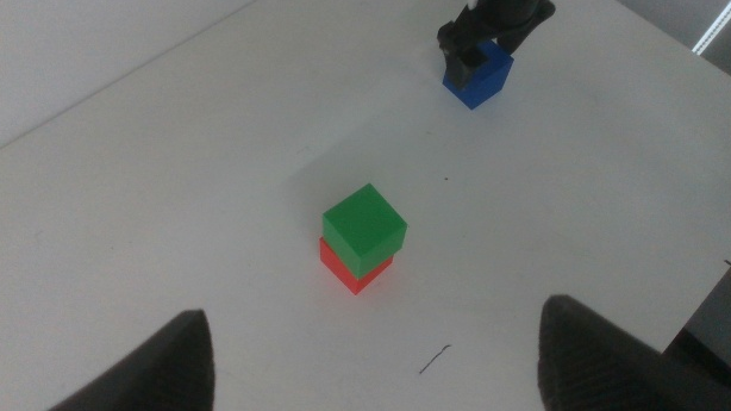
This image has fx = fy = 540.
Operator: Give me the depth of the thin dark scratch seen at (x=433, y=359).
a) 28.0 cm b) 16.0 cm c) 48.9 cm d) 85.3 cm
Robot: c)
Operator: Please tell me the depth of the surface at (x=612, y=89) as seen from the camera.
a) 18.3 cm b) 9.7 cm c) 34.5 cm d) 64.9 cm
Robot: d)
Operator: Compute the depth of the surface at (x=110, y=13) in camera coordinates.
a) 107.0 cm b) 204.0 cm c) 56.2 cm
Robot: c)
